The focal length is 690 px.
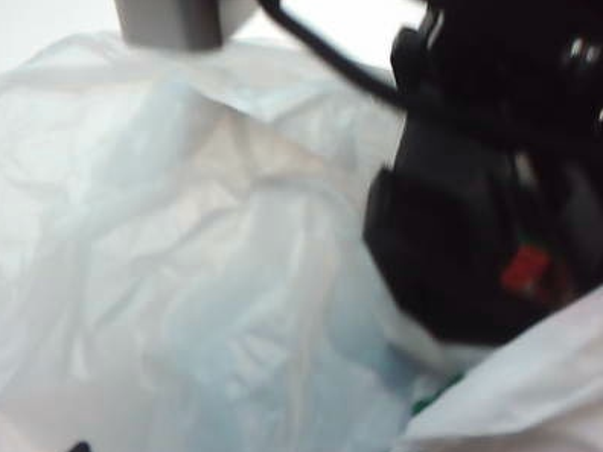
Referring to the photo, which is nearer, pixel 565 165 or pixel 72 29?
pixel 565 165

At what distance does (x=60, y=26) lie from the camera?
0.348m

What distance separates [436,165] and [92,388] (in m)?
0.147

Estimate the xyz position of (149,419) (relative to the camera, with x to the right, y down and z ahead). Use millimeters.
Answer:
(-47, 60, 218)

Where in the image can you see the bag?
(118,283)

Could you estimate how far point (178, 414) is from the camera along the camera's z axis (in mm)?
218

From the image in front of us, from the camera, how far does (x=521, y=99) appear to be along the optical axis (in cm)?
14.1

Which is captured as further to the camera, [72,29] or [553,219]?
[72,29]

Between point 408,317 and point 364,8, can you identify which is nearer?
point 408,317

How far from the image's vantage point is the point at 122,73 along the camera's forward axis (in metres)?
0.322

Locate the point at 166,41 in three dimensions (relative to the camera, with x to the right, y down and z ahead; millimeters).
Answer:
(-28, -38, 142)

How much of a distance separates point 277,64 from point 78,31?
0.103 metres

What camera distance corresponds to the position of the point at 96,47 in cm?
33.8

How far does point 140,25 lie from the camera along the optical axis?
143 mm

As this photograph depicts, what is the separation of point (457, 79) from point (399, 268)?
4.8cm

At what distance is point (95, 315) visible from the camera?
237 millimetres

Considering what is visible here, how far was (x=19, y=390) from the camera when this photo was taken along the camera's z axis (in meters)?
0.224
